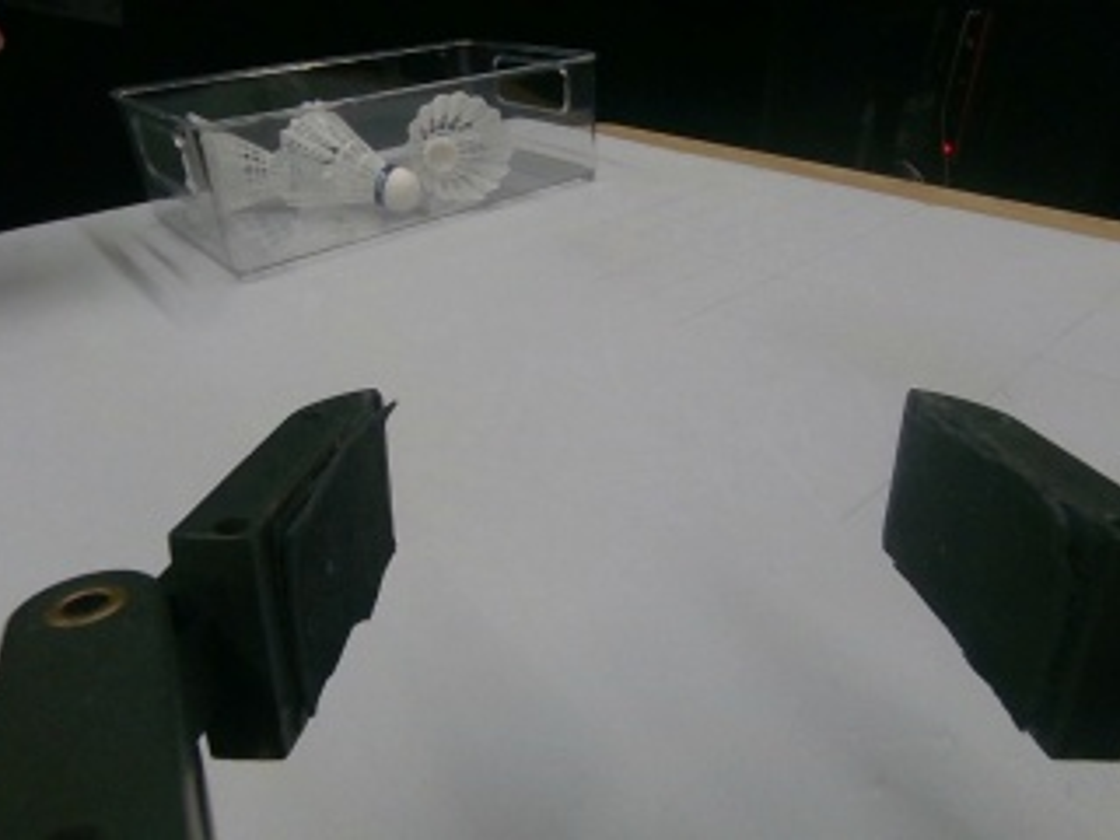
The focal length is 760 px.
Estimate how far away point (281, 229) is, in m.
0.391
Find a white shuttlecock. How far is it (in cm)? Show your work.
Location: (460, 148)
Endpoints: (435, 98), (484, 195)
Apparent size = sqrt((484 - 435)**2 + (195 - 98)**2) = 109 px
Physical size ~ 6.3 cm
Depth = focal length * physical size / apparent size = 760 * 6.3 / 109 = 43.9 cm
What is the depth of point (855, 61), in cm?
151.1
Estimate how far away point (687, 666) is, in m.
0.177
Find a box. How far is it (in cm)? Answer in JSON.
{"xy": [309, 155], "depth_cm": 38.2}
